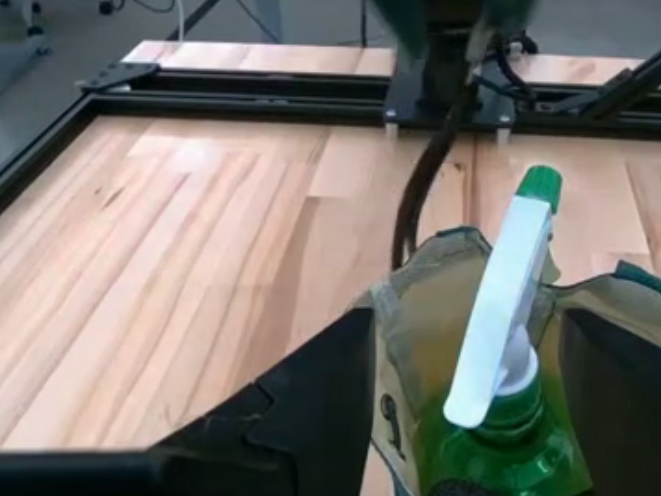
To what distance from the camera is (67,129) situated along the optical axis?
0.619 meters

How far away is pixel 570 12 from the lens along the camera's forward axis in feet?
9.627

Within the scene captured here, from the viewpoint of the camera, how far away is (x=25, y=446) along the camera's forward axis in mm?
367

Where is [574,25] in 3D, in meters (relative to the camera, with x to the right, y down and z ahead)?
(1.211, -1.108, 2.816)

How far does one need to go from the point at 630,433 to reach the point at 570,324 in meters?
0.024

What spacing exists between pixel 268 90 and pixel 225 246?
0.778 feet

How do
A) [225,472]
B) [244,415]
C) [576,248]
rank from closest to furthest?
[225,472]
[244,415]
[576,248]

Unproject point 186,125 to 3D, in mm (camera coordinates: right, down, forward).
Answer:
(-141, -123, 627)

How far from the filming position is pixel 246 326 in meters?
0.418

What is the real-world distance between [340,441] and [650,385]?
0.040 meters

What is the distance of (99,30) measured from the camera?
10.181 feet

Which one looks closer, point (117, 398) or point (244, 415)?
point (244, 415)

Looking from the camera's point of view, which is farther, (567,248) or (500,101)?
(500,101)

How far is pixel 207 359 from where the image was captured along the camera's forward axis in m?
0.399

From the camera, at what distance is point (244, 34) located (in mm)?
2885

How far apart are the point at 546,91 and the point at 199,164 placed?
0.346 m

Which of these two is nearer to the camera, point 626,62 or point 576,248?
point 576,248

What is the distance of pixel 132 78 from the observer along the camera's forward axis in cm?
67.1

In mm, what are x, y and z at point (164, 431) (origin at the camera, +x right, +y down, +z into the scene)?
(-93, 105, 363)

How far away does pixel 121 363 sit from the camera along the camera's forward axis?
40.4cm

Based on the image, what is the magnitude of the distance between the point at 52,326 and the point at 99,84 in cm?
32.7

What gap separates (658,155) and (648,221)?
105mm

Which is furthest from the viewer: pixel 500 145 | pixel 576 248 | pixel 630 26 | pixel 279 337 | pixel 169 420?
pixel 630 26
